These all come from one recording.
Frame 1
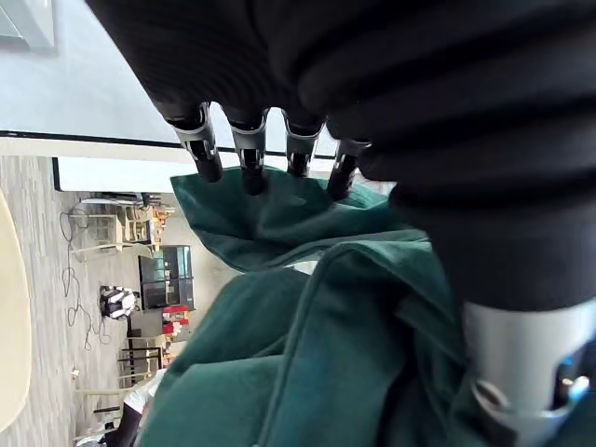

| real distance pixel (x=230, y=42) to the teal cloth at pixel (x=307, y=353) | 3.5 inches |
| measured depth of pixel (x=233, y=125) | 5.1 inches |
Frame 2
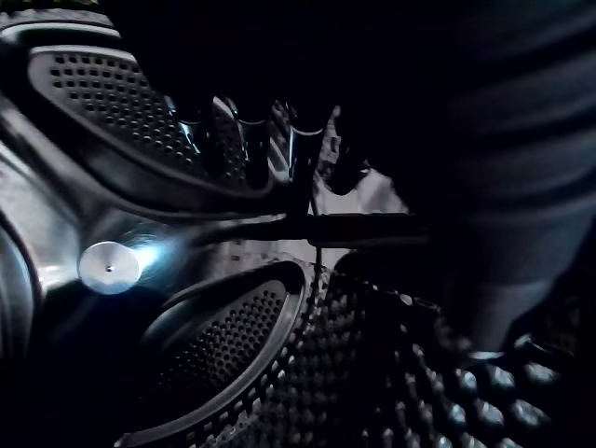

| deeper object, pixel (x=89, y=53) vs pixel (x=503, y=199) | pixel (x=89, y=53) |
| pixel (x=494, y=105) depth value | 2.4 inches |
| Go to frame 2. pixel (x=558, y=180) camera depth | 2.6 inches |
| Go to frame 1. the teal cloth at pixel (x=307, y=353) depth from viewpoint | 3.6 inches |
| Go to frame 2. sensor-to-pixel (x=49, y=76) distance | 11.5 inches |
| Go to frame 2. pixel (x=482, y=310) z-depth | 3.6 inches |
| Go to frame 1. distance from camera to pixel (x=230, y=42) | 2.5 inches |
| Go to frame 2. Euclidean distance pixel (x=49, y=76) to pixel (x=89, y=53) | 1.9 inches |
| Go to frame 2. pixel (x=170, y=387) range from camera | 16.6 inches |
